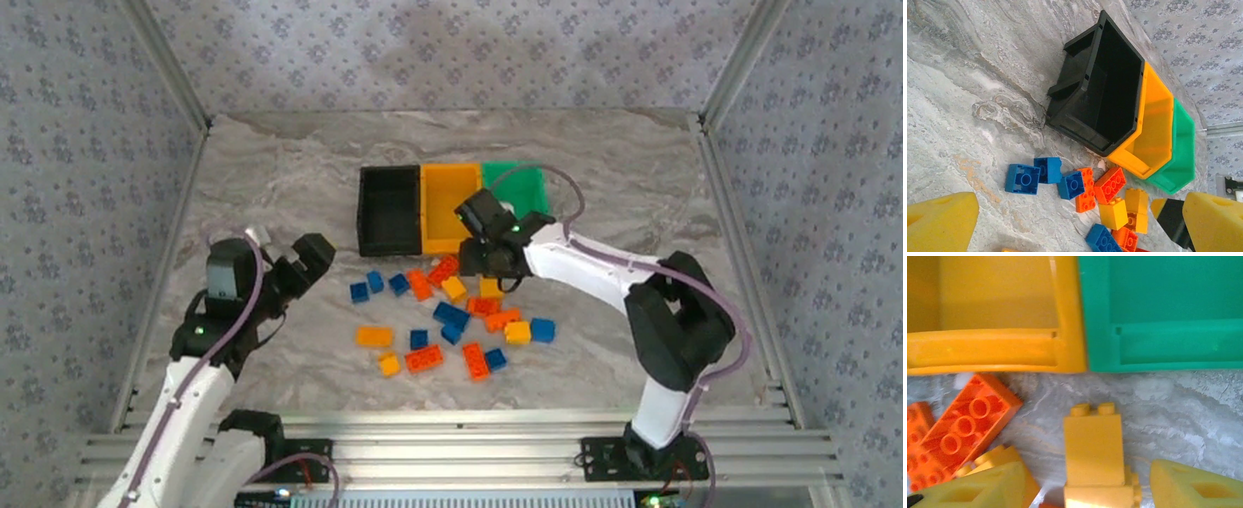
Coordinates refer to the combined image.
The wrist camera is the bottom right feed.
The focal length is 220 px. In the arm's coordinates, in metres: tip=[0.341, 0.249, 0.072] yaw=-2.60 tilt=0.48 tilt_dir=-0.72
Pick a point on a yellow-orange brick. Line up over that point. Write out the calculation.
Yellow-orange brick: at (1093, 450)
Going straight down, the gripper lands at: (1093, 454)
Gap right in the picture ~ 0.000 m
Gap up in the picture ~ 0.002 m
Picture right, in the arm's axes = (cos(yaw), sin(yaw)) = (cos(-2.60), sin(-2.60)) = (-0.857, -0.516)
Picture up, in the arm's axes = (-sin(yaw), cos(yaw)) = (0.516, -0.857)
Move = gap right * picture right + gap up * picture up = 0.000 * (-0.857, -0.516) + 0.002 * (0.516, -0.857) = (0.001, -0.002) m
New position = tip + move = (0.341, 0.249) + (0.001, -0.002) = (0.342, 0.247) m
Distance to move = sqrt(0.001**2 + (-0.002)**2) = 0.002 m
Lined up to begin with (within 0.02 m)? 0.002 < 0.02, so yes
